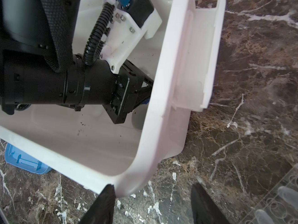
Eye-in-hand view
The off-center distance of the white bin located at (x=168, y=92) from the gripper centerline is 0.013 m to the right.
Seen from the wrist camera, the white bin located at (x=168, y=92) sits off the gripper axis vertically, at 0.050 m up.
